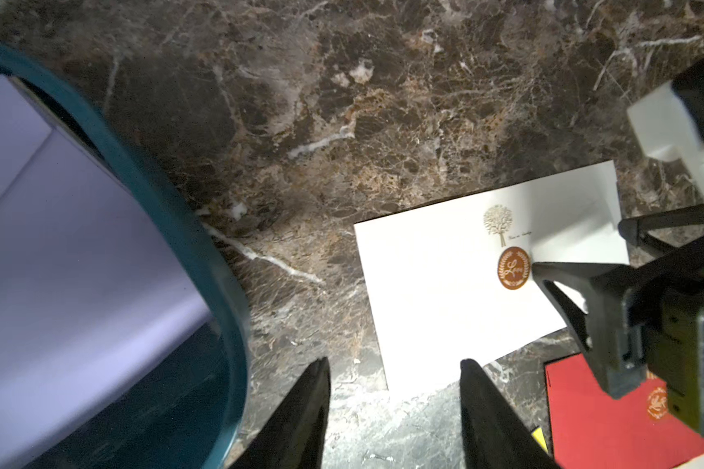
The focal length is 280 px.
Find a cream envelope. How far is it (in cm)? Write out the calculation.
Pixel: (449, 315)
Edge pixels: (480, 193), (518, 347)
Apparent size = sqrt((518 - 480)^2 + (347 - 193)^2) = 159 px
Physical size: about 11.0 cm
Distance from the camera = focal length * physical size / apparent size = 280 * 11.0 / 159 = 19.4 cm
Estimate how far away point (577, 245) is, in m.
0.220
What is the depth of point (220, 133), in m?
0.156
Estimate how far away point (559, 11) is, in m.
0.221
